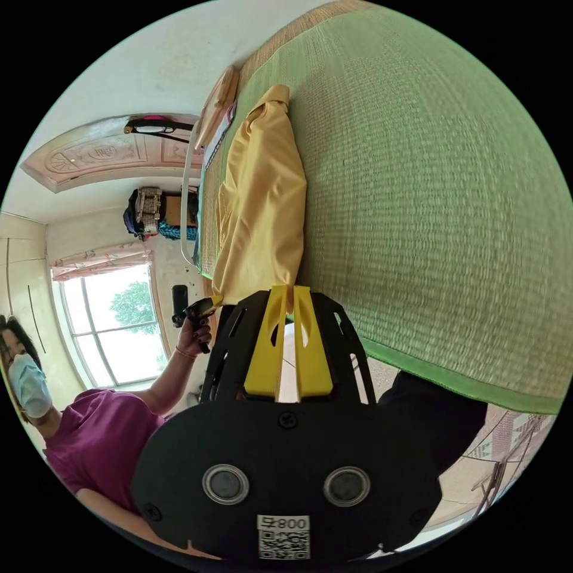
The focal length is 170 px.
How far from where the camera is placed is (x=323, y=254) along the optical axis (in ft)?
0.657

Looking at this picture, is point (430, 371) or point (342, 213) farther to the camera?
point (342, 213)

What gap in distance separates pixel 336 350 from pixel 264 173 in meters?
0.261

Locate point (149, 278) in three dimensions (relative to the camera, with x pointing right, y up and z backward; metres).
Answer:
(-2.516, 0.260, -2.385)

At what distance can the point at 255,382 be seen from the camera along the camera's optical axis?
0.062 metres

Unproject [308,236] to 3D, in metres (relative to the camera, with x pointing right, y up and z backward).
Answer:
(0.026, 0.076, -0.217)

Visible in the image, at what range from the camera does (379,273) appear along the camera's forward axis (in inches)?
5.80

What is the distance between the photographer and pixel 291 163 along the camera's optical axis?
200mm

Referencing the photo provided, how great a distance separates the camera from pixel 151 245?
7.290 feet

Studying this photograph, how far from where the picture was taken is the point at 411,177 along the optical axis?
0.105 m

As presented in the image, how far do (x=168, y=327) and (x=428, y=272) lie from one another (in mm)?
3711

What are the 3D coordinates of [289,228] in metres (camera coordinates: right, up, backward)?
(-0.001, 0.081, -0.202)

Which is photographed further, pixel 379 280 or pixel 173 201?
pixel 173 201

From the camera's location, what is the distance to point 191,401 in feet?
9.462

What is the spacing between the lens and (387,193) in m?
0.128

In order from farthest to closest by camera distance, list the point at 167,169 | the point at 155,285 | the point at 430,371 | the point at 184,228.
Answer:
the point at 155,285 > the point at 167,169 > the point at 184,228 > the point at 430,371

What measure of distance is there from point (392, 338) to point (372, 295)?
0.048 m

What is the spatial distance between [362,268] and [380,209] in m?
0.063

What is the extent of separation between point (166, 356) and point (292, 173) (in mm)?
4043

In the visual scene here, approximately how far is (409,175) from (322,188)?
0.361ft

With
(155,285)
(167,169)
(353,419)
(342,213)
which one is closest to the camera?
(353,419)

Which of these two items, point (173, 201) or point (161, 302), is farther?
point (161, 302)

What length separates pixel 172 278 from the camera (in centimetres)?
262.7
